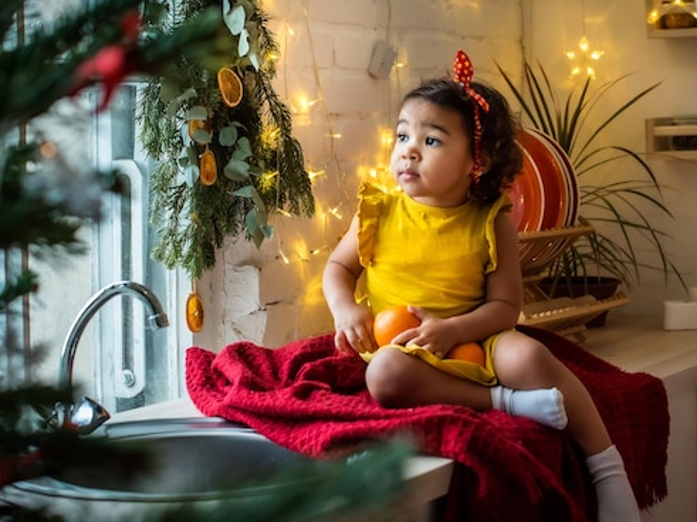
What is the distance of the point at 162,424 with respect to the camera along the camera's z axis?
5.72 feet

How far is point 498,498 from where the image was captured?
1.45 m

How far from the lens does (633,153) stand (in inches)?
114

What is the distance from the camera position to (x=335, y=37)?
2.32 meters

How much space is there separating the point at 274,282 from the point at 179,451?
0.53 metres

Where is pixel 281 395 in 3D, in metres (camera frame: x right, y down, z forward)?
(-0.09, 0.18, 1.65)

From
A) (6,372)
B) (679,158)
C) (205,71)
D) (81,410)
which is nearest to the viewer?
(6,372)

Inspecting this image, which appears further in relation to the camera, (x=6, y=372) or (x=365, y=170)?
(x=365, y=170)

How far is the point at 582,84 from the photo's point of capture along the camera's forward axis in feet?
9.81

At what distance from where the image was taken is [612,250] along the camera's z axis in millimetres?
3004

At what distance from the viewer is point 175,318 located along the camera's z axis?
2111 millimetres

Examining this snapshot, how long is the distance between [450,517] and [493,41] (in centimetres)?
168

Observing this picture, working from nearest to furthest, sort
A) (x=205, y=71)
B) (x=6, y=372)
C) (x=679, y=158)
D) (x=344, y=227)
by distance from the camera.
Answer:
(x=6, y=372) → (x=205, y=71) → (x=344, y=227) → (x=679, y=158)

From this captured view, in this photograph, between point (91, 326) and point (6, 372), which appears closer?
point (6, 372)

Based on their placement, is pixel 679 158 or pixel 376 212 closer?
pixel 376 212

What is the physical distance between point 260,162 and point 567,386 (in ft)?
2.10

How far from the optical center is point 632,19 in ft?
9.63

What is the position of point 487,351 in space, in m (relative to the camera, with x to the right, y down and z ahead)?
(0.20, 0.13, 1.76)

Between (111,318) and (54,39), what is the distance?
5.61 feet

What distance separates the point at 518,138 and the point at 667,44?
704 mm

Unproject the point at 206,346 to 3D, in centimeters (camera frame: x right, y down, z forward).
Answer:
(-25, 15, 215)

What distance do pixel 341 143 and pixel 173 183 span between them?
47 cm

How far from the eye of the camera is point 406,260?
6.15 feet
